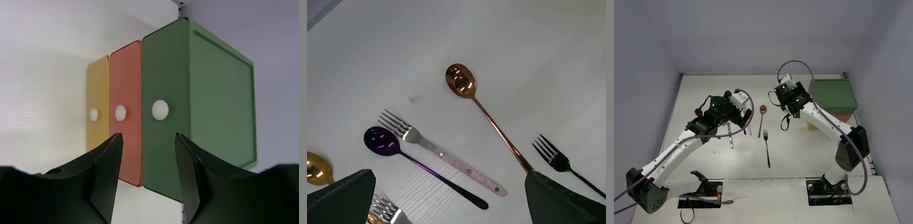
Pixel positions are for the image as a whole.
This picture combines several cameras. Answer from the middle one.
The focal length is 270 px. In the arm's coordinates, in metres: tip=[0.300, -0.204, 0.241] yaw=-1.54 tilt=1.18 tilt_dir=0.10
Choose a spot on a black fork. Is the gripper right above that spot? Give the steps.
Black fork: pixel (553, 157)
Where the gripper would land: (480, 205)
Offset right in the image: about 0.101 m
Offset up in the image: about 0.063 m
Image right, in the arm's axes = (cos(yaw), sin(yaw)) = (cos(-1.54), sin(-1.54)) = (0.031, -1.000)
Image up, in the arm's axes = (-sin(yaw), cos(yaw)) = (1.000, 0.031)
Move = offset right * image right + offset up * image up = 0.101 * (0.031, -1.000) + 0.063 * (1.000, 0.031) = (0.066, -0.099) m
Target = tip + move = (0.300, -0.204) + (0.066, -0.099) = (0.366, -0.303) m
Length of the move = sqrt(0.066^2 + (-0.099)^2) = 0.119 m
Lined up (within 0.02 m)? 0.119 >= 0.02, so no
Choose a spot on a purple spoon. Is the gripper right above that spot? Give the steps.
Purple spoon: pixel (384, 140)
Where the gripper would land: (480, 205)
Offset right in the image: about -0.137 m
Offset up in the image: about 0.091 m
Image right, in the arm's axes = (cos(yaw), sin(yaw)) = (cos(-1.54), sin(-1.54)) = (0.031, -1.000)
Image up, in the arm's axes = (-sin(yaw), cos(yaw)) = (1.000, 0.031)
Move = offset right * image right + offset up * image up = -0.137 * (0.031, -1.000) + 0.091 * (1.000, 0.031) = (0.087, 0.140) m
Target = tip + move = (0.300, -0.204) + (0.087, 0.140) = (0.387, -0.064) m
Length of the move = sqrt(0.087^2 + 0.140^2) = 0.165 m
Lined up (within 0.02 m)? 0.165 >= 0.02, so no
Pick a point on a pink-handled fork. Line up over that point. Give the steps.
Pink-handled fork: pixel (448, 161)
Where the gripper would land: (480, 205)
Offset right in the image: about -0.044 m
Offset up in the image: about 0.061 m
Image right, in the arm's axes = (cos(yaw), sin(yaw)) = (cos(-1.54), sin(-1.54)) = (0.031, -1.000)
Image up, in the arm's axes = (-sin(yaw), cos(yaw)) = (1.000, 0.031)
Move = offset right * image right + offset up * image up = -0.044 * (0.031, -1.000) + 0.061 * (1.000, 0.031) = (0.060, 0.046) m
Target = tip + move = (0.300, -0.204) + (0.060, 0.046) = (0.360, -0.158) m
Length of the move = sqrt(0.060^2 + 0.046^2) = 0.076 m
Lined up before the move (within 0.02 m)? 0.076 >= 0.02, so no
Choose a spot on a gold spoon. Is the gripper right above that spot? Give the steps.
Gold spoon: pixel (310, 165)
Where the gripper would land: (480, 205)
Offset right in the image: about -0.248 m
Offset up in the image: about 0.056 m
Image right, in the arm's axes = (cos(yaw), sin(yaw)) = (cos(-1.54), sin(-1.54)) = (0.031, -1.000)
Image up, in the arm's axes = (-sin(yaw), cos(yaw)) = (1.000, 0.031)
Move = offset right * image right + offset up * image up = -0.248 * (0.031, -1.000) + 0.056 * (1.000, 0.031) = (0.048, 0.250) m
Target = tip + move = (0.300, -0.204) + (0.048, 0.250) = (0.348, 0.046) m
Length of the move = sqrt(0.048^2 + 0.250^2) = 0.255 m
Lined up (within 0.02 m)? 0.255 >= 0.02, so no
